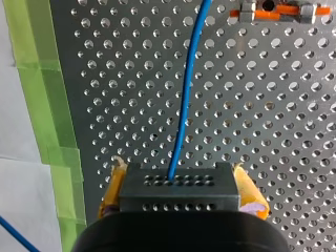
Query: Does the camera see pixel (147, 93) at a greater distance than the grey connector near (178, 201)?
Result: yes
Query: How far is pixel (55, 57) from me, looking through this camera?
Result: Roughly 33.3 centimetres.
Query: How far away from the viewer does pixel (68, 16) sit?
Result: The camera is 31.3 centimetres from pixel (68, 16).
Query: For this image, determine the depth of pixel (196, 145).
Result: Approximately 34.5 centimetres.
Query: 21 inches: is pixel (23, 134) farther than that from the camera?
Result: no
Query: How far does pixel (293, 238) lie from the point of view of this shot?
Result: About 37.2 centimetres.
